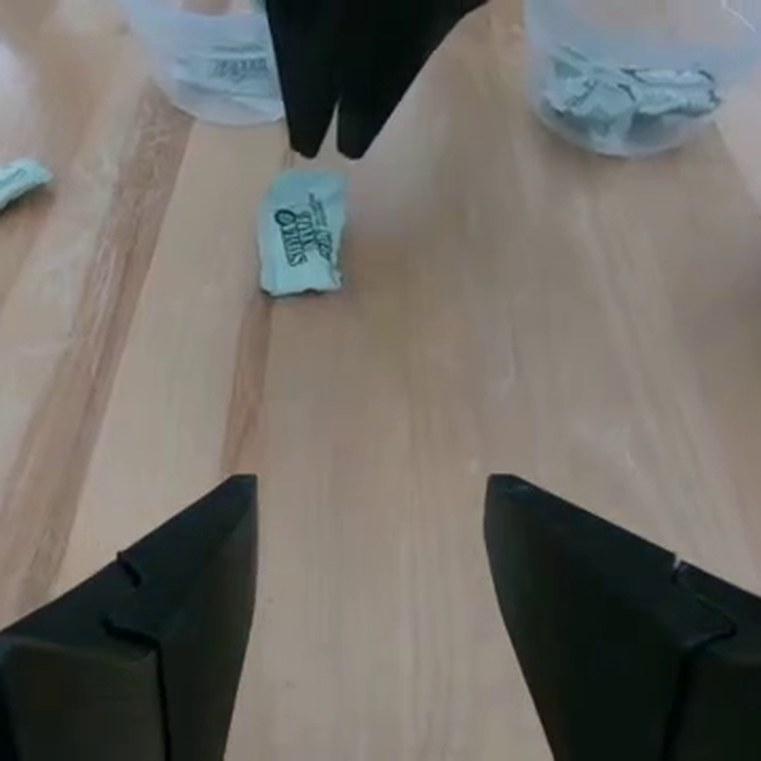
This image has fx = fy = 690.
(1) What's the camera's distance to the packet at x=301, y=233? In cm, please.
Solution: I'd say 25.4 cm.
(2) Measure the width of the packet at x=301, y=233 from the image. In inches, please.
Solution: That'd be about 1.2 in.
